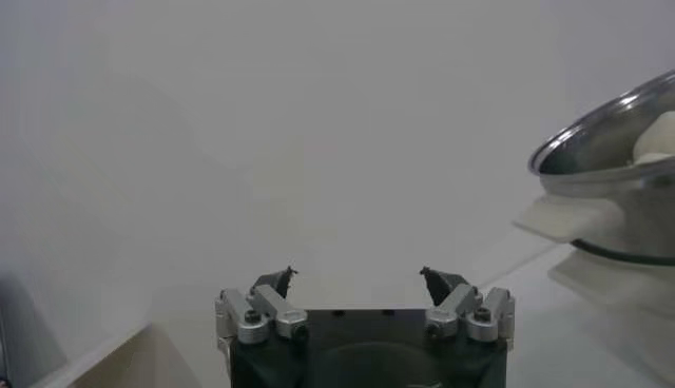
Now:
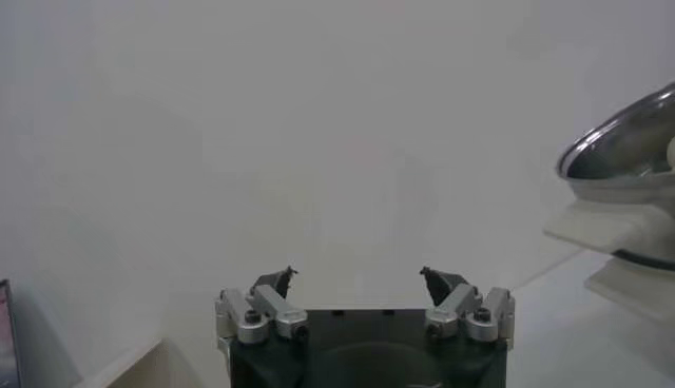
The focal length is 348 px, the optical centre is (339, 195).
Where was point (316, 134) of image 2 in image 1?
[305, 126]
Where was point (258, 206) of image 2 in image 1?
[246, 195]
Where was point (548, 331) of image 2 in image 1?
[522, 321]
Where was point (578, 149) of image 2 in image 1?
[551, 146]
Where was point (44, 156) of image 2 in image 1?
[32, 140]
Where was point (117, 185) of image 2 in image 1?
[106, 170]
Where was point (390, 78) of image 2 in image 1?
[378, 73]
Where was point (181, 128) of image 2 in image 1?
[171, 115]
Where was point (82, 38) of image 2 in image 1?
[72, 22]
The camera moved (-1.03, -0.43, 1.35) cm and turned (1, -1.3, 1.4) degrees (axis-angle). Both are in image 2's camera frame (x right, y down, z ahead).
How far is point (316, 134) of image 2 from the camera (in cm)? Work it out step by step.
In image 1: (305, 126)
Lens distortion: small
Without the rotation = (305, 126) rotated by (-1, 1.3, -1.4) degrees = (311, 133)
Shift in x = 311 − 316 = -5 px, too small to triangulate
Depth by eye ≈ 57.8 cm
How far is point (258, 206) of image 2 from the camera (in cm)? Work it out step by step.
In image 1: (246, 195)
Lens distortion: small
Without the rotation = (246, 195) rotated by (-1, 1.3, -1.4) degrees = (254, 203)
Shift in x = 254 − 258 = -4 px, too small to triangulate
Depth by eye ≈ 59.4 cm
